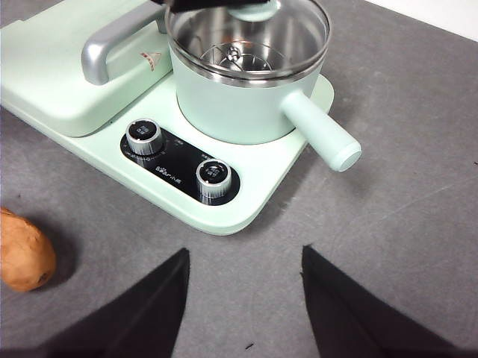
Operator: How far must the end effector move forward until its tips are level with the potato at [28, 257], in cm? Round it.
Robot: 14 cm
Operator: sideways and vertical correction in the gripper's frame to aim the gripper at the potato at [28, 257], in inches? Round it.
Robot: 7 in left / 4 in down
